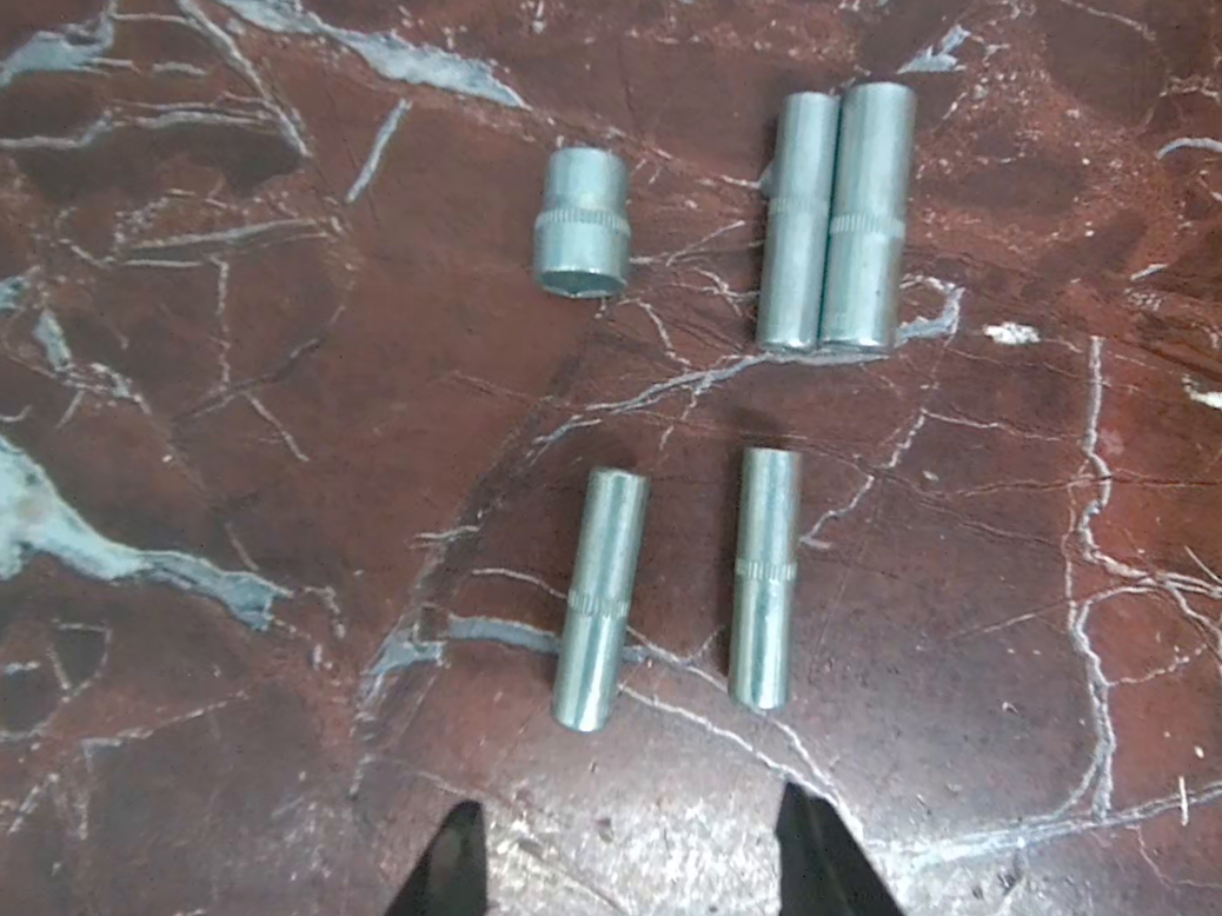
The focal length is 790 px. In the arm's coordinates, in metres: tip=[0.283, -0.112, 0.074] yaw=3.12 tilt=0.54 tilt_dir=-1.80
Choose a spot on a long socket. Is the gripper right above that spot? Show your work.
Long socket: pixel (604, 576)
Where the gripper would land: (602, 690)
Error right in the image ~ 0.001 m
Error up in the image ~ 0.020 m
Image right, in the arm's axes = (cos(yaw), sin(yaw)) = (cos(3.12), sin(3.12)) = (-1.000, 0.022)
Image up, in the arm's axes = (-sin(yaw), cos(yaw)) = (-0.022, -1.000)
Move = error right * image right + error up * image up = 0.001 * (-1.000, 0.022) + 0.020 * (-0.022, -1.000) = (-0.001, -0.020) m
Goal = tip + move = (0.283, -0.112) + (-0.001, -0.020) = (0.282, -0.132) m
Distance to move = sqrt((-0.001)**2 + (-0.020)**2) = 0.02002 m
Lined up (within 0.02 m)? 0.02002 >= 0.02, so no
